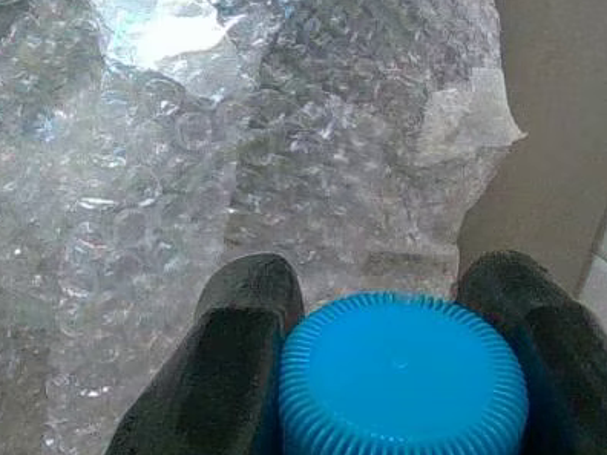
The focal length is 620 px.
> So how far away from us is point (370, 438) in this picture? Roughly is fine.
6 centimetres
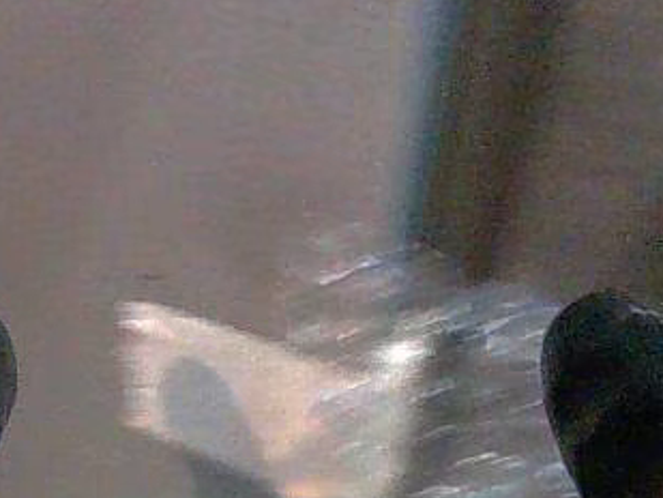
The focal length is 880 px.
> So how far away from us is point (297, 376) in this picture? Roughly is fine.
16 centimetres
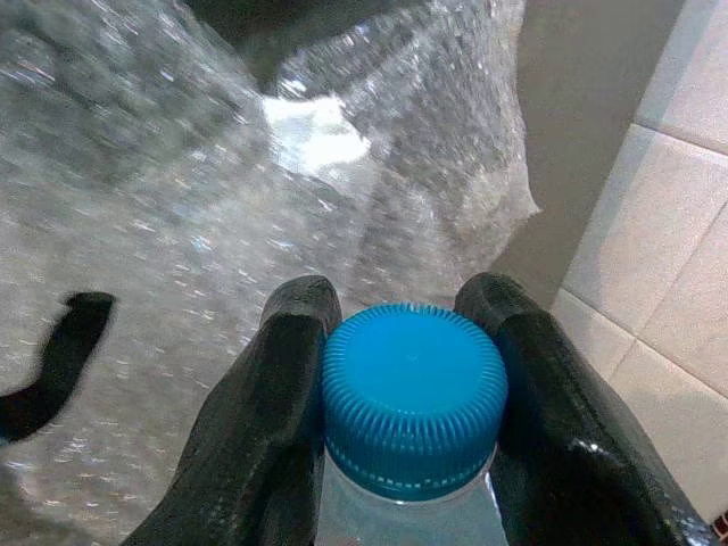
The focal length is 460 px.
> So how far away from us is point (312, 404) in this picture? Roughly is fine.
6 centimetres
